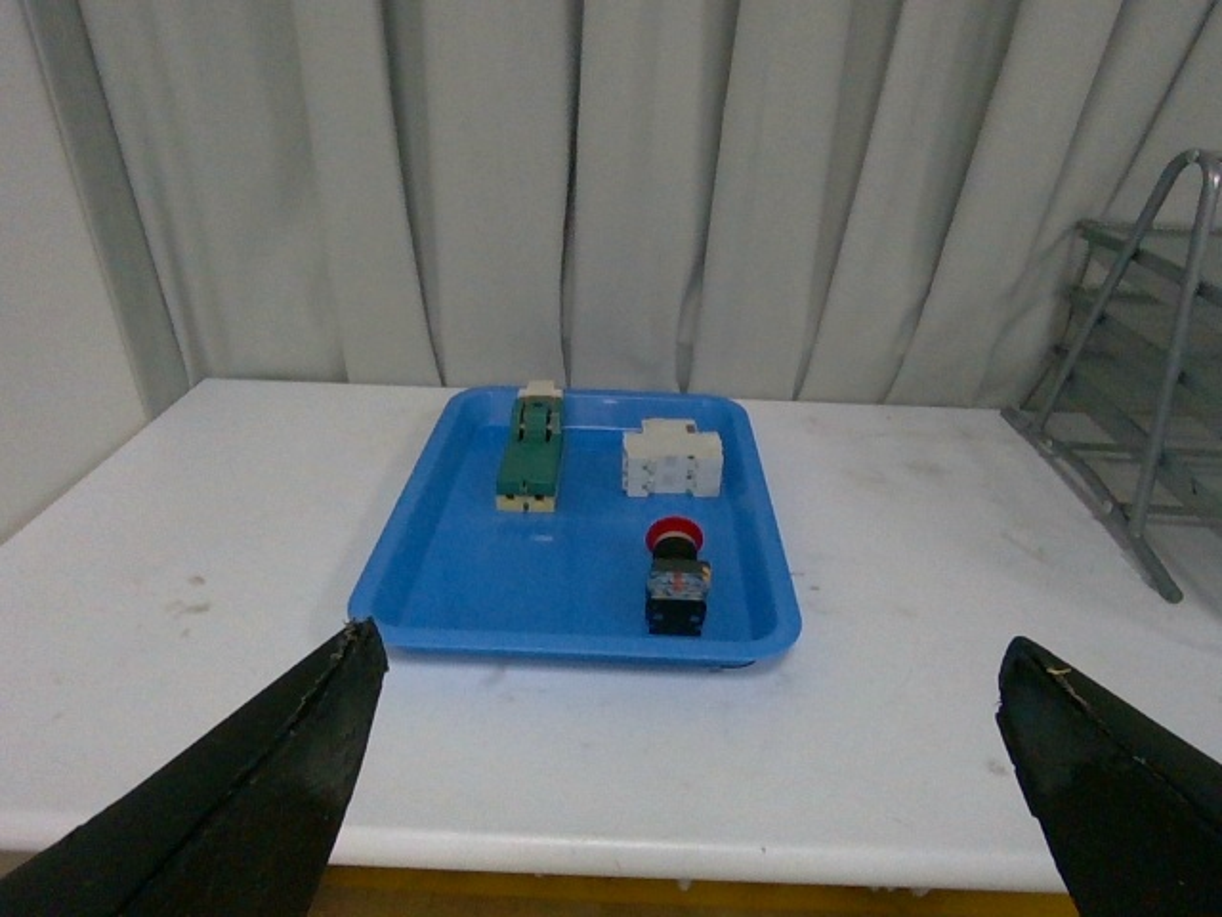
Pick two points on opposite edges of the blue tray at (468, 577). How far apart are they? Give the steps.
True size: about 26.1 cm
Edges: (392, 516), (777, 534)
Apparent size = sqrt((777 - 392)^2 + (534 - 516)^2) = 385 px
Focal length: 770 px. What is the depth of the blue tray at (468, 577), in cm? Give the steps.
Depth = focal length * true size / apparent size = 770 * 26.1 / 385 = 52.2 cm
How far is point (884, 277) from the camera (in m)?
0.674
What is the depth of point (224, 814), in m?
0.067
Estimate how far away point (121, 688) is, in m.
0.424
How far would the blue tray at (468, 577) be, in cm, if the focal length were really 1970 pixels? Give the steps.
Depth = focal length * true size / apparent size = 1970 * 26.1 / 385 = 133.6 cm
